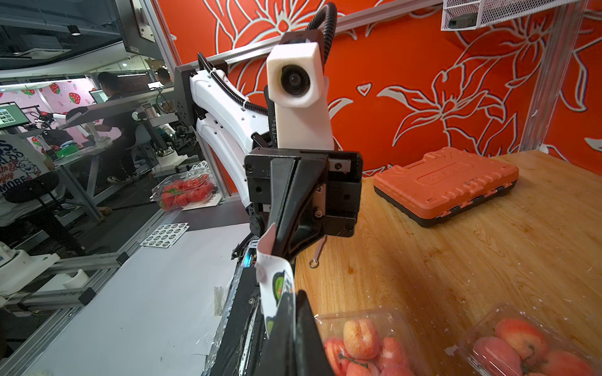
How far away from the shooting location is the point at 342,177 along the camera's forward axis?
0.172m

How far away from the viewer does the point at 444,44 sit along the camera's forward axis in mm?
577

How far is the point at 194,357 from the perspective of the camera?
347 millimetres

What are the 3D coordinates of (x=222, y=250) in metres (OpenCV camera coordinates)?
(-0.190, 0.164, 0.556)

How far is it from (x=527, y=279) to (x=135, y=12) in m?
1.059

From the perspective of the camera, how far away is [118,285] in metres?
0.531

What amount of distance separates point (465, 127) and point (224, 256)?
2.653 feet

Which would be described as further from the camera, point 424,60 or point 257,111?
point 424,60

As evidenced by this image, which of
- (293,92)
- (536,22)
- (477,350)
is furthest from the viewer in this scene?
(536,22)

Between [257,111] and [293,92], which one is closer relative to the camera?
[293,92]

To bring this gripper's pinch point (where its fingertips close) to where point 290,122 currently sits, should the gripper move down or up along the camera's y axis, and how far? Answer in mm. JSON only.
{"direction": "up", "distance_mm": 101}

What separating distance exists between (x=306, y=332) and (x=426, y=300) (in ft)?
1.217

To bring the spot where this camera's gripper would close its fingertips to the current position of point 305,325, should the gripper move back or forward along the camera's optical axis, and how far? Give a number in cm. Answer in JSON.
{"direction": "back", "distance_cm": 2.2}

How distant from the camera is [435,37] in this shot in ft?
1.871

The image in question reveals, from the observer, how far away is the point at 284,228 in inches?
4.89

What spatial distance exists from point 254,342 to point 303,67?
0.382 meters

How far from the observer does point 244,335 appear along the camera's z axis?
35.7 cm

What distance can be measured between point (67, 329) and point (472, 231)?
2.887ft

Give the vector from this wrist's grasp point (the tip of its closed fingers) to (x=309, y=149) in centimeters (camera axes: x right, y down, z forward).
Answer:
(1.3, -7.8, 9.1)

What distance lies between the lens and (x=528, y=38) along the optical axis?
55.6cm

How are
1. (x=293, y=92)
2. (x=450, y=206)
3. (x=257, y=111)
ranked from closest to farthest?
(x=293, y=92), (x=257, y=111), (x=450, y=206)

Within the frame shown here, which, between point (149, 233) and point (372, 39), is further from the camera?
point (149, 233)

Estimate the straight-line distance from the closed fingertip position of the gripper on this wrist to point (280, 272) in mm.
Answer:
15

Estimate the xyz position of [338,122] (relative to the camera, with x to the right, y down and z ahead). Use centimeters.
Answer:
(14.4, -18.6, 69.3)

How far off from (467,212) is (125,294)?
819 millimetres

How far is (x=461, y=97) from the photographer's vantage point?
0.632 meters

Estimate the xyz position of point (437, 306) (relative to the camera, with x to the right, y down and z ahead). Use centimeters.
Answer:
(22.6, 18.2, 33.3)
